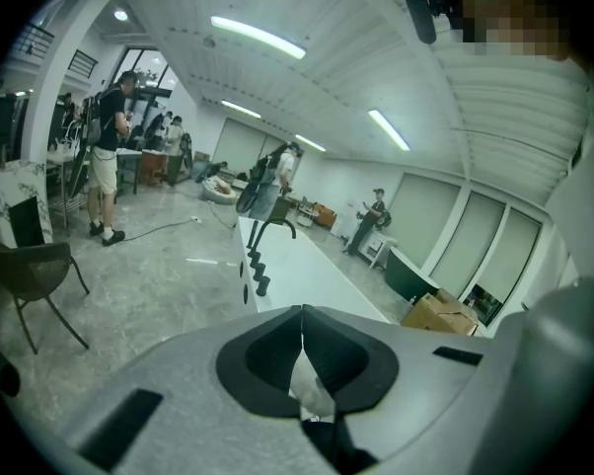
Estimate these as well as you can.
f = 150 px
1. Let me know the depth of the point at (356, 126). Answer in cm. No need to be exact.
281 cm
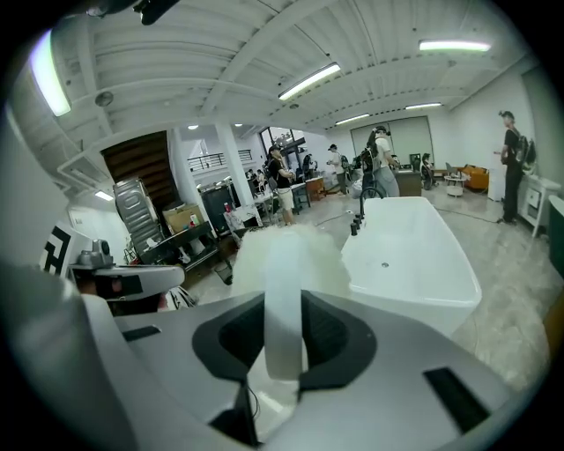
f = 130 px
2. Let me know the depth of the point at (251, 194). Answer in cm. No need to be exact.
274 cm
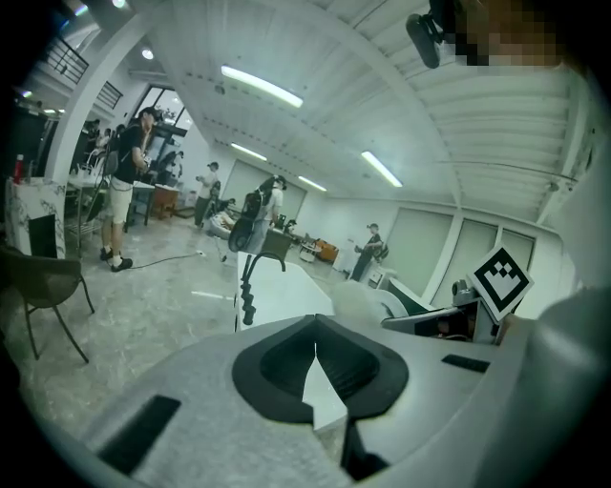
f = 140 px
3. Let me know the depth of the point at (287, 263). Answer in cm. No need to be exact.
168 cm
